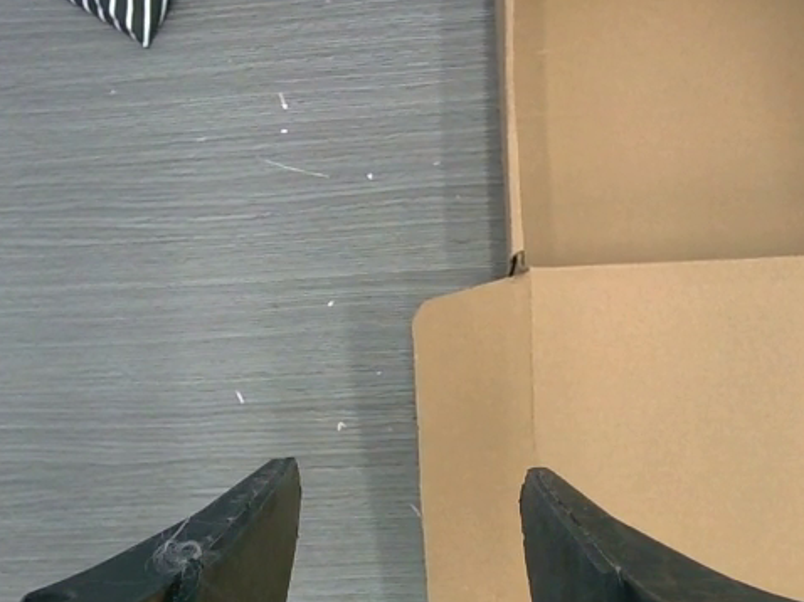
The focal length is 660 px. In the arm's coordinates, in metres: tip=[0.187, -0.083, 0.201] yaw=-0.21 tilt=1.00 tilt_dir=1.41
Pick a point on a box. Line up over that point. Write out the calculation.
Box: pixel (712, 342)
Where the gripper would land: (431, 471)
Error right in the image ≈ 0.126 m
Error up in the image ≈ 0.060 m
Image right, in the arm's axes = (cos(yaw), sin(yaw)) = (cos(-0.21), sin(-0.21)) = (0.978, -0.208)
Image up, in the arm's axes = (-sin(yaw), cos(yaw)) = (0.208, 0.978)
Move = error right * image right + error up * image up = 0.126 * (0.978, -0.208) + 0.060 * (0.208, 0.978) = (0.136, 0.032) m
Goal = tip + move = (0.187, -0.083) + (0.136, 0.032) = (0.323, -0.051) m
Length of the move = sqrt(0.136^2 + 0.032^2) = 0.140 m
Already lined up (within 0.02 m)? 0.140 >= 0.02, so no
